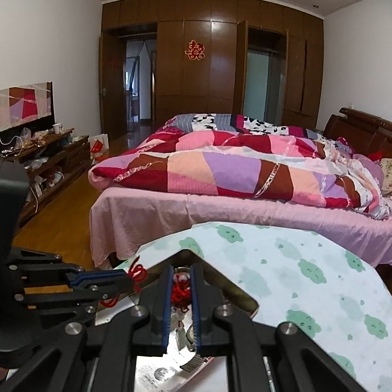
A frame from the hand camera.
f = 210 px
Prompt: Is point (179, 94) in excess of 6.1m from the lens? Reply YES or NO.
Response: NO

Prompt: Find the real distance, not the image one, between point (268, 77) and point (152, 306). Report lengths in metres.
Response: Around 4.21m, point to point.

Prompt: In this photo, does point (323, 87) lie less than 5m from the point the shot was taken from? Reply YES or NO.
Response: YES

